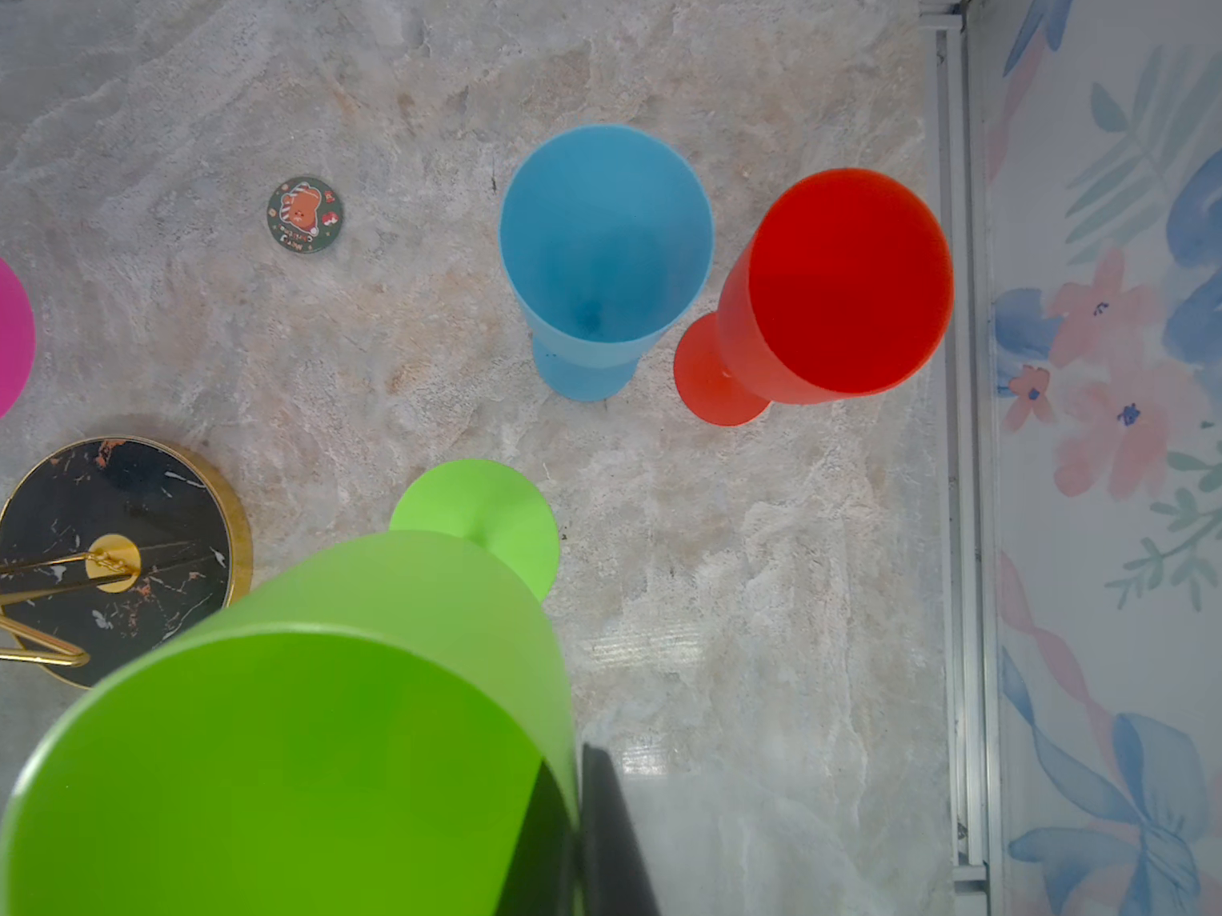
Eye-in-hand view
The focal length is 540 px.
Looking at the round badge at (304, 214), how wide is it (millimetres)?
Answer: 50 millimeters.
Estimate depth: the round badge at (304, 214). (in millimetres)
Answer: 367 millimeters.
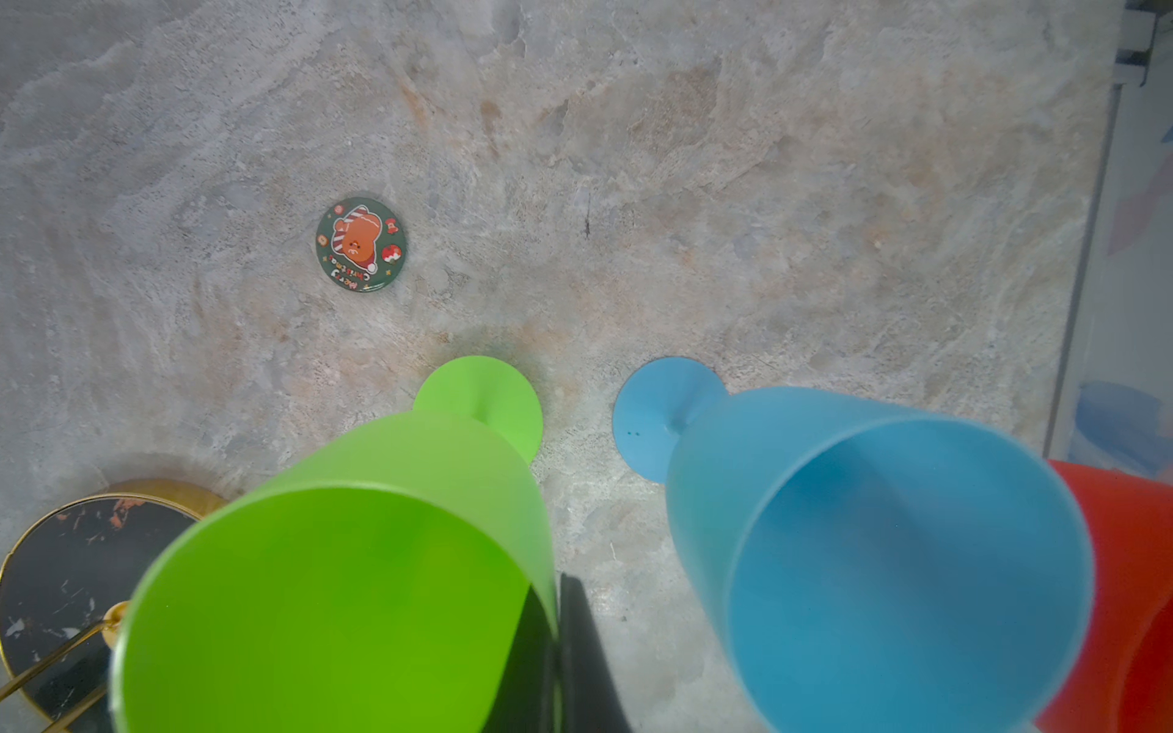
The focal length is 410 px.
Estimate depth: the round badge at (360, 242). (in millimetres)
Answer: 233 millimeters.
